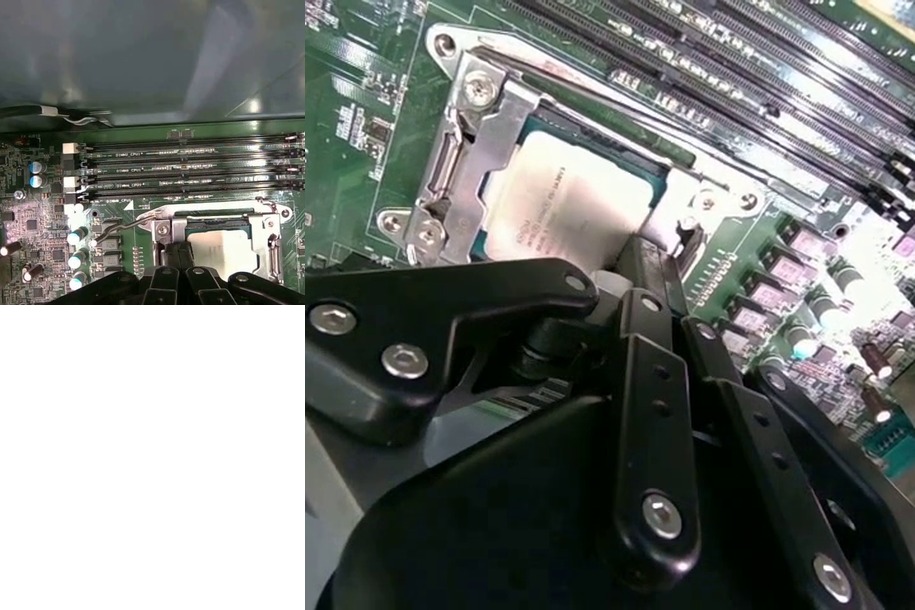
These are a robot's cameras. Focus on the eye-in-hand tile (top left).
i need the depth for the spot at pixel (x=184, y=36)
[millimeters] ~61 mm
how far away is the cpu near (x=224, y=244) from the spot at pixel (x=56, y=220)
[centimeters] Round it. ~11 cm
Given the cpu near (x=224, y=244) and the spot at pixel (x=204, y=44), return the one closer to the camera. The spot at pixel (x=204, y=44)
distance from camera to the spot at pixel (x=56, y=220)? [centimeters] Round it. ~17 cm
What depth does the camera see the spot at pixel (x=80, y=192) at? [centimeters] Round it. ~16 cm
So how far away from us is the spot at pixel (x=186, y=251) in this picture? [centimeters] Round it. ~14 cm
